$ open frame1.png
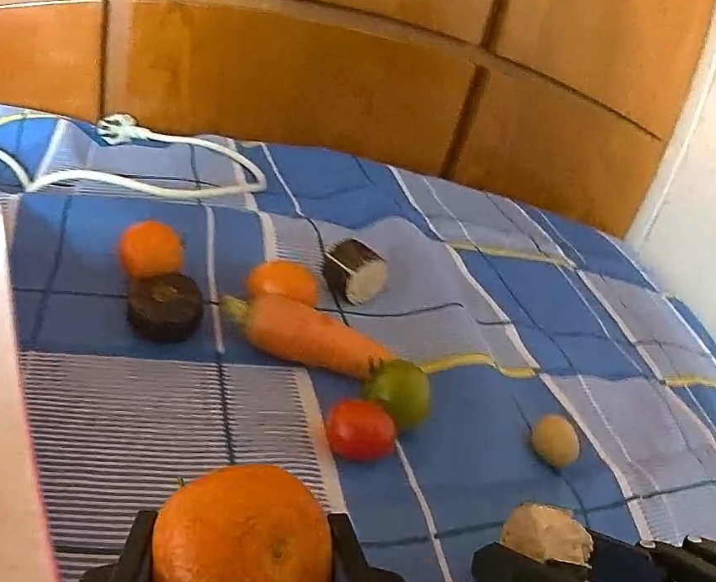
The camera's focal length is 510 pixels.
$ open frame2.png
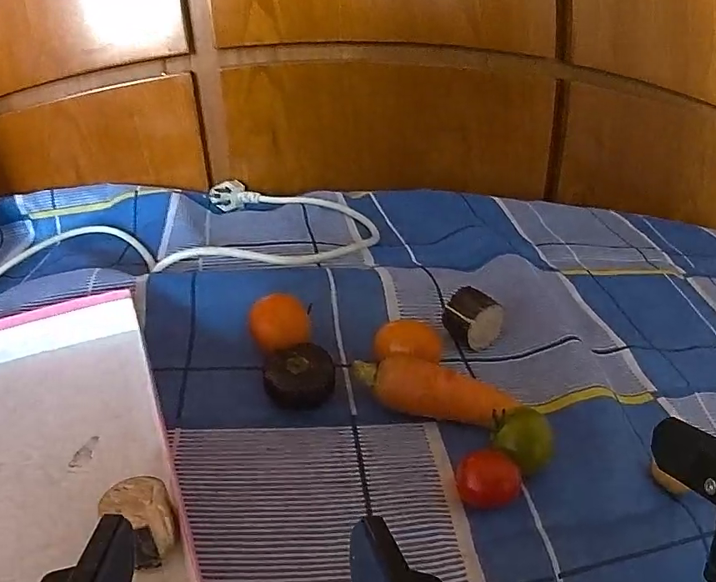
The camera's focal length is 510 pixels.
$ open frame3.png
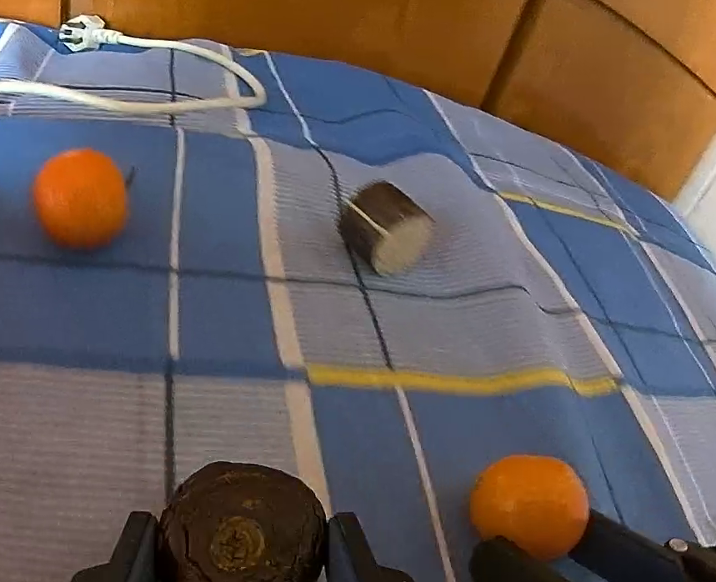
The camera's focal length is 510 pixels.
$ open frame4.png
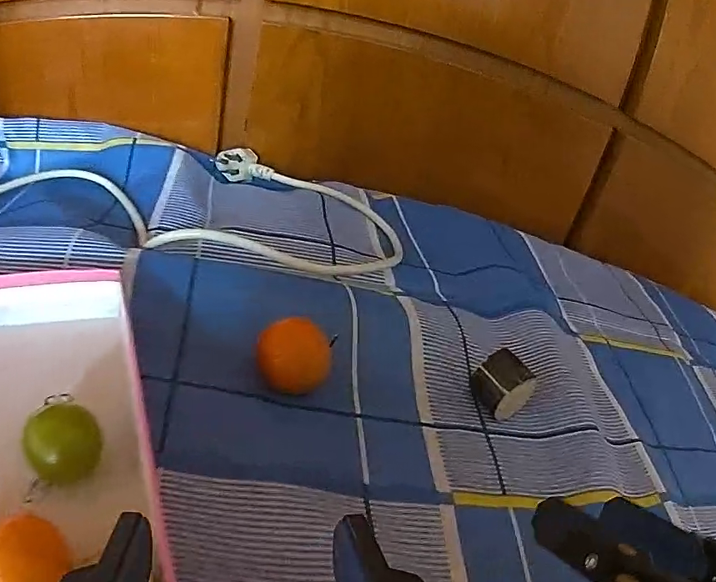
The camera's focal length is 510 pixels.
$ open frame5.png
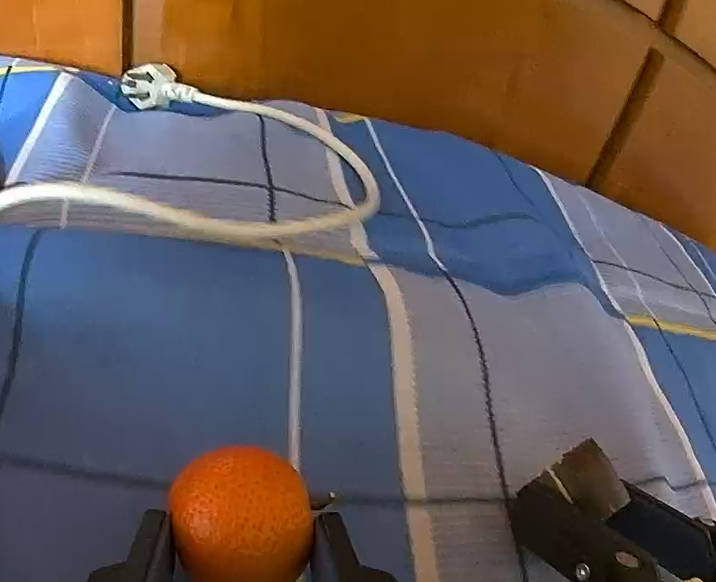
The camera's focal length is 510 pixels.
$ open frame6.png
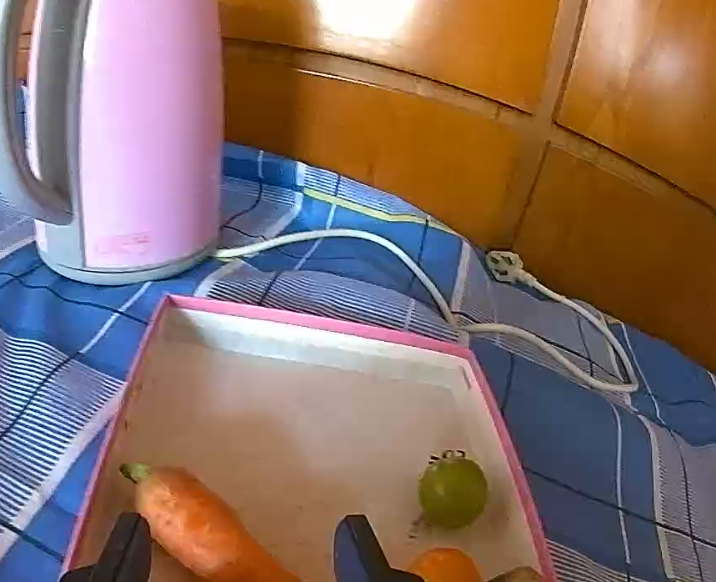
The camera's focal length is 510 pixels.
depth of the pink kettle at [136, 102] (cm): 27.0
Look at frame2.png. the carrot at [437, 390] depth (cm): 25.9
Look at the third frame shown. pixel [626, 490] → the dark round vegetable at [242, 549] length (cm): 16.8
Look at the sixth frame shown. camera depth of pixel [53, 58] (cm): 23.6
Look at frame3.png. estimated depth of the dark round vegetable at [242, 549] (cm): 9.5
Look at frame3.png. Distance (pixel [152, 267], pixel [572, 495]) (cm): 16.3
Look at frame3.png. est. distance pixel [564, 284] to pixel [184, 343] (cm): 21.6
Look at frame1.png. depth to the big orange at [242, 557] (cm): 8.3
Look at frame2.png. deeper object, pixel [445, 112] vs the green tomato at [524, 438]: pixel [445, 112]
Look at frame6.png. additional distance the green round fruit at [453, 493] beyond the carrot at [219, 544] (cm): 5.6
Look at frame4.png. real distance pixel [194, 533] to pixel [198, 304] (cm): 13.3
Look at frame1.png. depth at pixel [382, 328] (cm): 31.0
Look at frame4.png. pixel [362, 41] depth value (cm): 41.0
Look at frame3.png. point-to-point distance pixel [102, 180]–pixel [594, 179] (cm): 44.2
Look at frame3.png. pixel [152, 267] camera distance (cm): 18.0
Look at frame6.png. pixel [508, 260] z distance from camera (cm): 50.2
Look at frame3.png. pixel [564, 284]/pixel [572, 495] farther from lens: pixel [564, 284]
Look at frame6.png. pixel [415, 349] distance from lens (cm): 29.7
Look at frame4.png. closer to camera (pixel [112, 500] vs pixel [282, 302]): pixel [112, 500]
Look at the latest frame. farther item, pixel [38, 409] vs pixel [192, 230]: pixel [192, 230]
